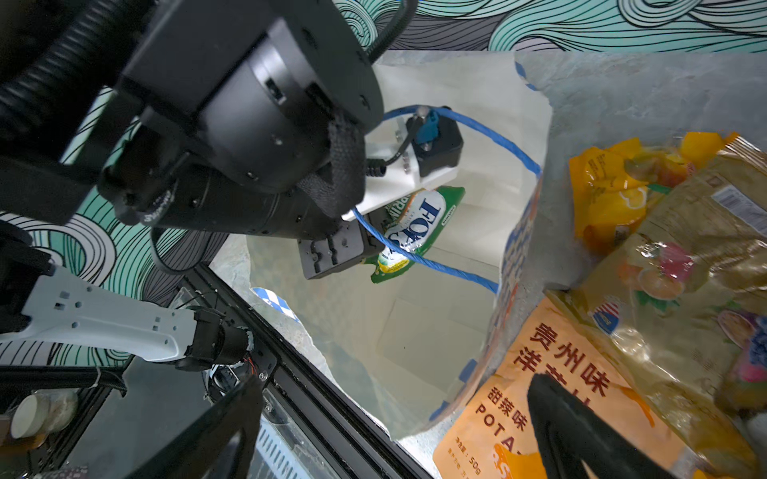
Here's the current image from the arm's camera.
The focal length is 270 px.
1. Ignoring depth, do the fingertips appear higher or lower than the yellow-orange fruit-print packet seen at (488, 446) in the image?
In the image, the fingertips appear higher than the yellow-orange fruit-print packet seen at (488, 446).
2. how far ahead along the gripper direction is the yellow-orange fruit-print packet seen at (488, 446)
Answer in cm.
10.8 cm.
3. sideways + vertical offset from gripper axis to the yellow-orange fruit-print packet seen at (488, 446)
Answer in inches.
The sideways and vertical offset from the gripper's axis to the yellow-orange fruit-print packet seen at (488, 446) is 4.2 in right and 9.7 in down.
